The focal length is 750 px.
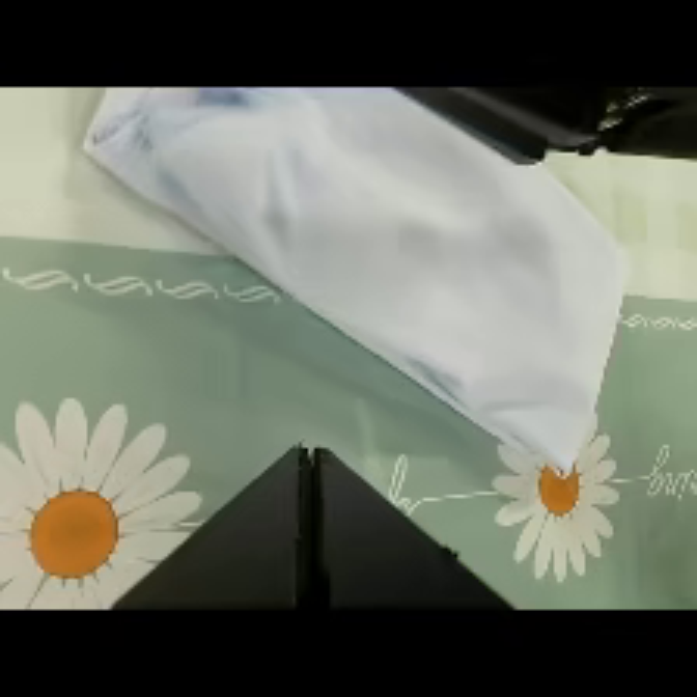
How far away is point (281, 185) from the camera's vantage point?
403mm

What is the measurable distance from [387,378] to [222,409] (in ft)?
0.340

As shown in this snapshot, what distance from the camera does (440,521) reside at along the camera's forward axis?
0.434 metres

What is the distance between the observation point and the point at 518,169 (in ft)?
1.637

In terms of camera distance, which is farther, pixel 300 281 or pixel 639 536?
pixel 639 536

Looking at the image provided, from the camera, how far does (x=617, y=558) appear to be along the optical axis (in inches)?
20.22

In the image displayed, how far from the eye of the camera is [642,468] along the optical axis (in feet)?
1.768

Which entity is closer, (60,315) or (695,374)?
(60,315)

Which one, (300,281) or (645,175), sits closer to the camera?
(300,281)

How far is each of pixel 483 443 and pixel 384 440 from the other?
7.6 centimetres

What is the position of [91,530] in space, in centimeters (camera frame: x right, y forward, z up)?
(-10.3, 33.0, -7.5)

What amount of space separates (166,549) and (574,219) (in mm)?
359

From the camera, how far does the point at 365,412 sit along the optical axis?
1.361 ft

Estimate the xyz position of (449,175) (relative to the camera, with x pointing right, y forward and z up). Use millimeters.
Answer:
(78, 468, 116)

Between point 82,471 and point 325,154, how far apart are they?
0.217 metres

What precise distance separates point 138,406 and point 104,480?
0.037m

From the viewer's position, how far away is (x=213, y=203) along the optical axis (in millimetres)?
381

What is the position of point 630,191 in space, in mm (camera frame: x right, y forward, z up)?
(230, 563, 128)

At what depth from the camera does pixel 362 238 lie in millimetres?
428

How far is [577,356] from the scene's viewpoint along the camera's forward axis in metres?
0.493

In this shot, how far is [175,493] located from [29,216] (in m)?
0.142
